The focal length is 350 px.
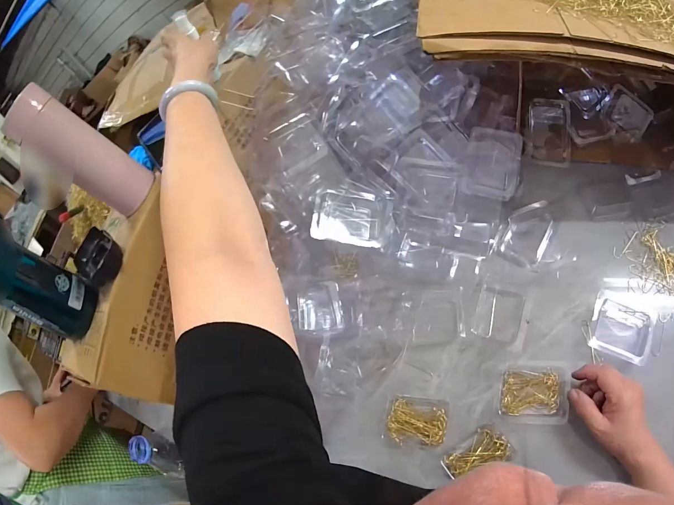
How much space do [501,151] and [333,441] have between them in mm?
456

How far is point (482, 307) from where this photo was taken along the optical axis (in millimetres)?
409

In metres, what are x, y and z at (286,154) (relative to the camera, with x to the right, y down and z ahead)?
(-0.070, -0.136, 0.462)

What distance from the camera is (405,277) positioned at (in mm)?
452

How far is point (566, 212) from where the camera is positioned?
414 millimetres

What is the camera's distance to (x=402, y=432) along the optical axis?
367 millimetres

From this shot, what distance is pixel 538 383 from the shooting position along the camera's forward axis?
32.9cm

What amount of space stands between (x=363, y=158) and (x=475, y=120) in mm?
182

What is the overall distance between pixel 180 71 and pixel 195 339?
11.05 inches

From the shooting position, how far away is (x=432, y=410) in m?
0.363

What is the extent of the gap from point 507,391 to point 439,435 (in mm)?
95

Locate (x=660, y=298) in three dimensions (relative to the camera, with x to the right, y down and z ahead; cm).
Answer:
(42.2, 5.3, 29.8)

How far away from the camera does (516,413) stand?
1.058ft

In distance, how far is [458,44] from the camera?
12.00 inches

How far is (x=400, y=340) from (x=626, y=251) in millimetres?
345

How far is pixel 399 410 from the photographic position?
37.6 centimetres

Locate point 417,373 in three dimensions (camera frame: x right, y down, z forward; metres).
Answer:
(0.099, 0.151, 0.403)
